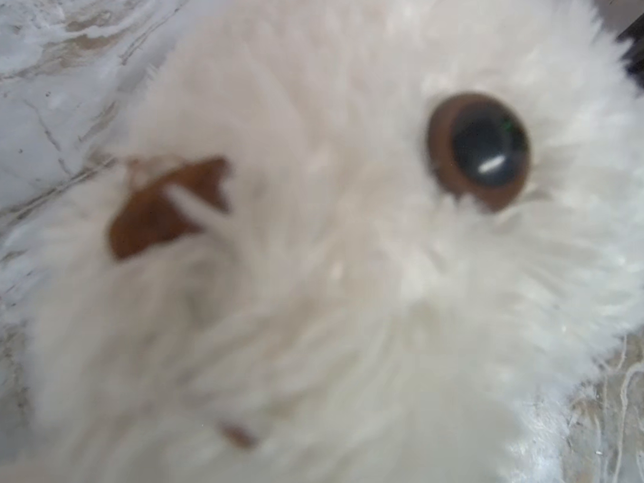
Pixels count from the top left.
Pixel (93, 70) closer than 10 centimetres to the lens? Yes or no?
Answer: no
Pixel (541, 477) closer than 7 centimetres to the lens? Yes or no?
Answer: no
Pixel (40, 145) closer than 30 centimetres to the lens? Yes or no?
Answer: yes
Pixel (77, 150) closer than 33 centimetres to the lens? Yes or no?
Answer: yes
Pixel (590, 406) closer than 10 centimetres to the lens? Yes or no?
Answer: no
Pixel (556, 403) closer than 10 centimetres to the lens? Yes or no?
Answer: no
